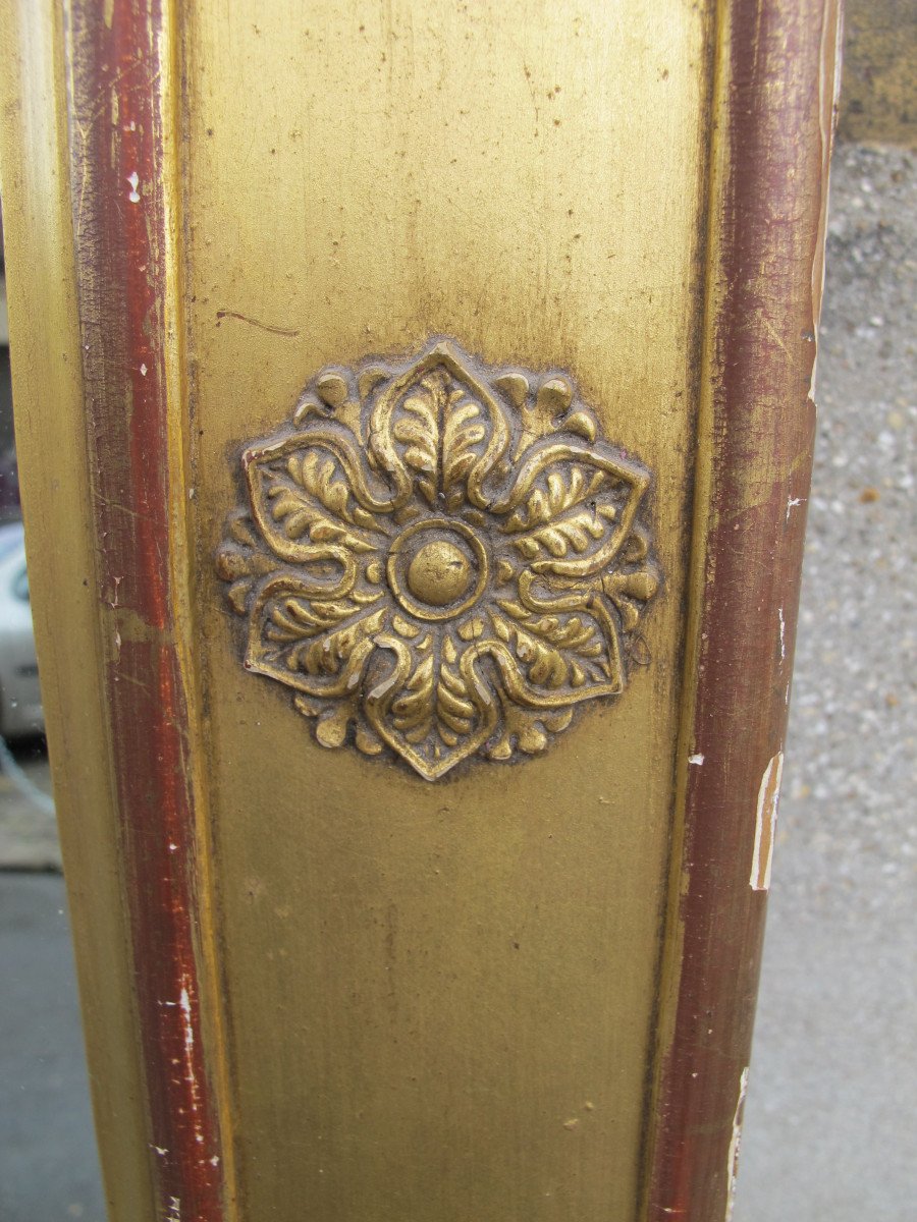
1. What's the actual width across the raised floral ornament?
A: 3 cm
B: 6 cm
B
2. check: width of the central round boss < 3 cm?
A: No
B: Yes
B
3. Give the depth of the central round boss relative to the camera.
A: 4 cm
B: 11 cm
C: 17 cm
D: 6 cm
C
